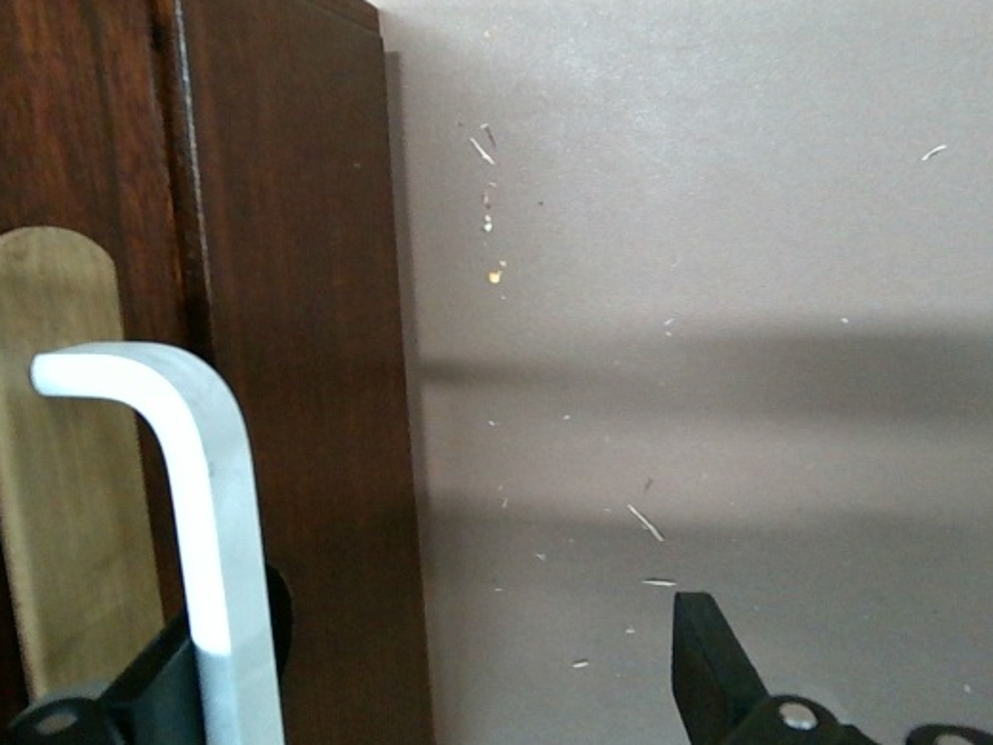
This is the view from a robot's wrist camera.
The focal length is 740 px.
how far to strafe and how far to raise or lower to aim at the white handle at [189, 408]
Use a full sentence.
Lining up the fingers on the white handle at [189, 408] means moving them 4.1 cm left and 5.4 cm up.
